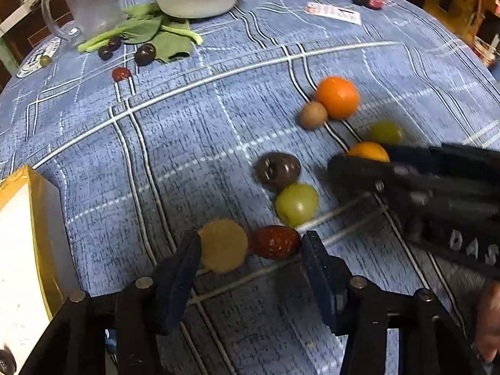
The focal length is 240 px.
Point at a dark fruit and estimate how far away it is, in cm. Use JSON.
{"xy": [277, 171], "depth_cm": 14.0}
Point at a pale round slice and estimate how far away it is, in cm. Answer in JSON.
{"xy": [223, 249], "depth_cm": 11.7}
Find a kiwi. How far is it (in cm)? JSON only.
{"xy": [313, 115], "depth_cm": 16.3}
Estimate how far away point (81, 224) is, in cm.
14.3
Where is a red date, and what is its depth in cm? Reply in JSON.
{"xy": [275, 242], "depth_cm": 12.1}
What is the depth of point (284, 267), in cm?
12.9
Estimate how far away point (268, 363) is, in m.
0.101
